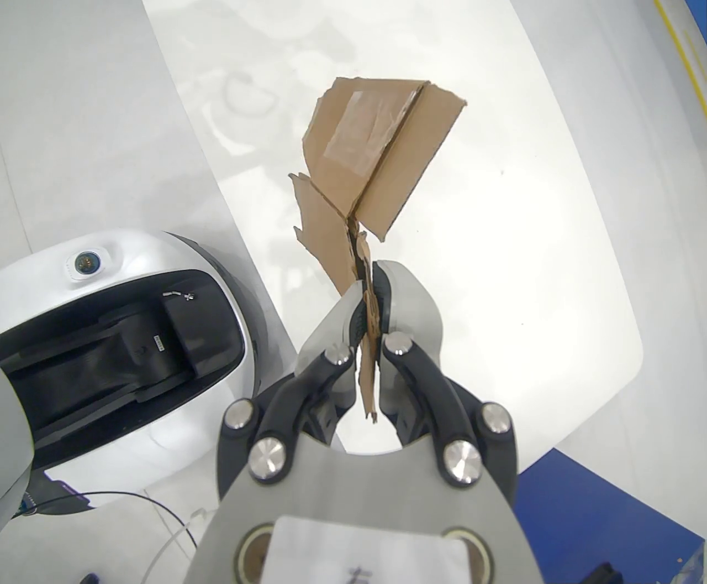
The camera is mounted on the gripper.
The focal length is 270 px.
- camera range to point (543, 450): 44.2 centimetres.
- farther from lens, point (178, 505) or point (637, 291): Point (637, 291).
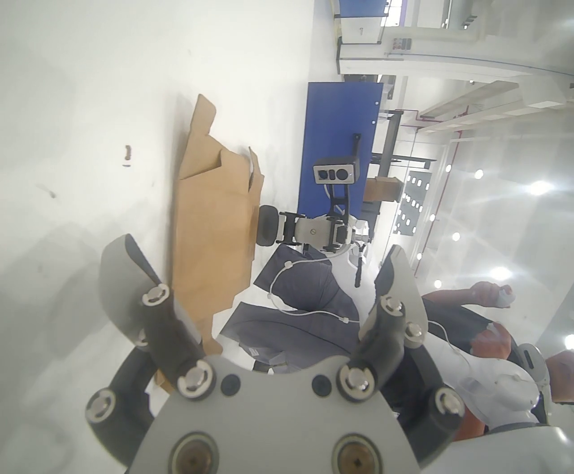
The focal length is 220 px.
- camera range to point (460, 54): 452.7 centimetres.
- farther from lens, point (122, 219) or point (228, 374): Point (122, 219).
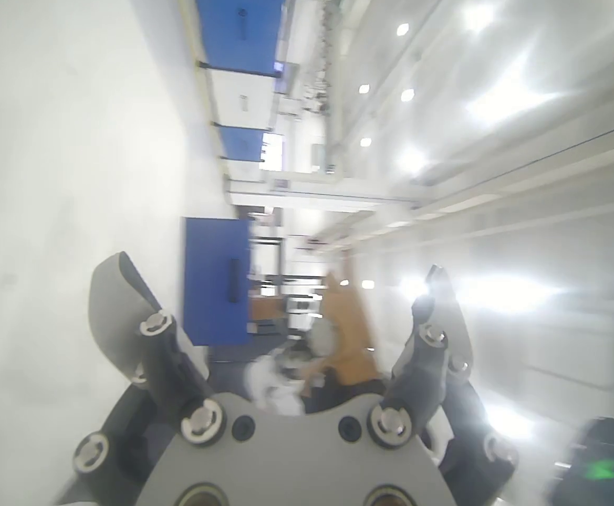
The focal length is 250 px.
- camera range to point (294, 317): 51.3 centimetres.
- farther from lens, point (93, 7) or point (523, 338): Point (523, 338).
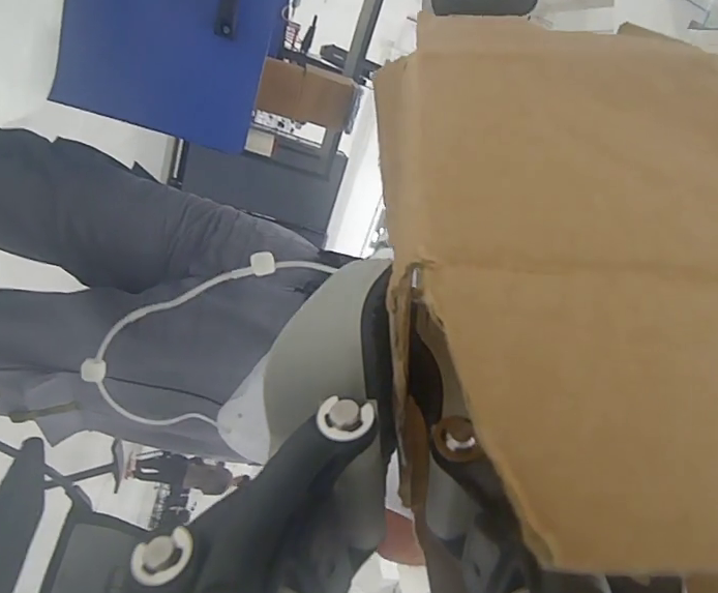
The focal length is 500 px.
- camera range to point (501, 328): 7.8 centimetres.
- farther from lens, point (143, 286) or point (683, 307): Point (143, 286).
